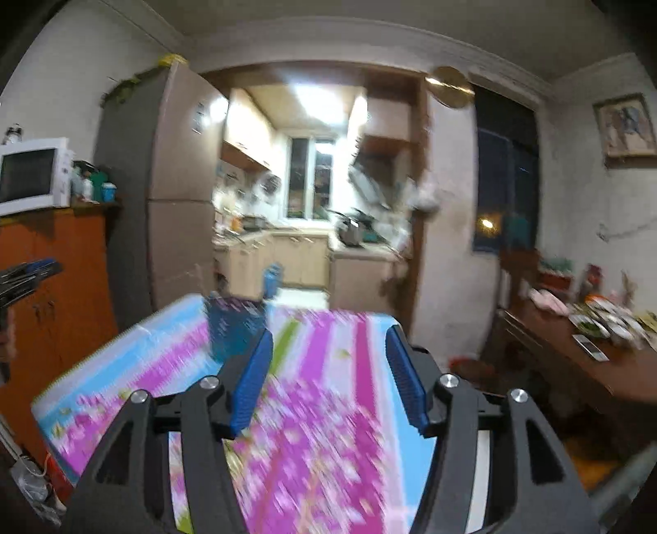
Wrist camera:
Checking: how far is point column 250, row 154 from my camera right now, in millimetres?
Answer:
I'd estimate 2464 mm.
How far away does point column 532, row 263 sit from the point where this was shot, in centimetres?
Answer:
Roughly 147.1 cm from the viewpoint.
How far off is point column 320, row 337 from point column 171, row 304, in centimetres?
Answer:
I get 83.8 cm.
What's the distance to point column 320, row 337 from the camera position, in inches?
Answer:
Looks like 26.6 in.
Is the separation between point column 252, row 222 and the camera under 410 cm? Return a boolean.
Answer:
true
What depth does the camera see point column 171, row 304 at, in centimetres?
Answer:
Roughly 105.0 cm.
